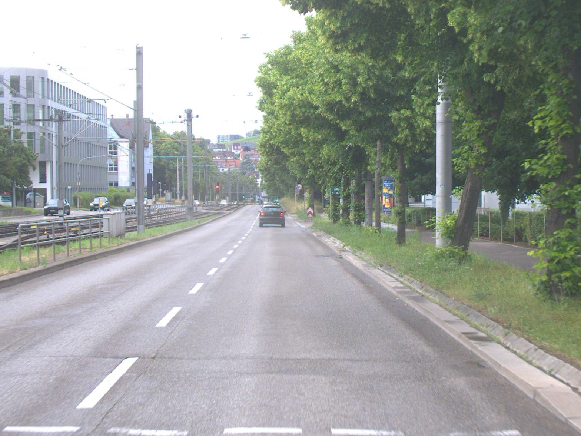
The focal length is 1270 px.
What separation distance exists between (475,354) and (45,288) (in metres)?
10.6

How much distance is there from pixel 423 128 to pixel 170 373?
25.0 metres

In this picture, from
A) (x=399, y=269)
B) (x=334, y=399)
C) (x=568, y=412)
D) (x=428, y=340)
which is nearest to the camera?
(x=568, y=412)

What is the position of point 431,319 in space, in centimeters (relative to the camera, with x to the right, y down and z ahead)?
(185, 132, 1671)

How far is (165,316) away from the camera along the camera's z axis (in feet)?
54.3

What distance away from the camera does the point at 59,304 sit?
18.6 meters

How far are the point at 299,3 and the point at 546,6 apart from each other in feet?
11.9

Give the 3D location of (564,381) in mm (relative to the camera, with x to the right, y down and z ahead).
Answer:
(2247, 1333, 10417)

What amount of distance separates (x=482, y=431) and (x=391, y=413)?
31.4 inches

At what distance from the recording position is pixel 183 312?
1729 centimetres

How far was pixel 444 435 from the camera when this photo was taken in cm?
847

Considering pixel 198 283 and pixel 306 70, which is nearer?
pixel 198 283

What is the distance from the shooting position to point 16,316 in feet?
54.0

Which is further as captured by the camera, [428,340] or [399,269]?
[399,269]

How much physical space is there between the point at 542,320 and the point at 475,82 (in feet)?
41.4

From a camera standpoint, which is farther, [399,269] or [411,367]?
[399,269]

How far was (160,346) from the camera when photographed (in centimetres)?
1322

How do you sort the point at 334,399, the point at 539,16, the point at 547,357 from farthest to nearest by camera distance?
the point at 539,16 > the point at 547,357 > the point at 334,399

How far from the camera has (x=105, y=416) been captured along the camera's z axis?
29.5 feet

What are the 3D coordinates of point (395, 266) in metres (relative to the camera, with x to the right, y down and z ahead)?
(2.26, 1.04, 27.37)

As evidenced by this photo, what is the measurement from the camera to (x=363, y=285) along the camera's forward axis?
2353cm

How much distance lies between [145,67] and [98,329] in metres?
39.2

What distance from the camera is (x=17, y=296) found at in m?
19.7
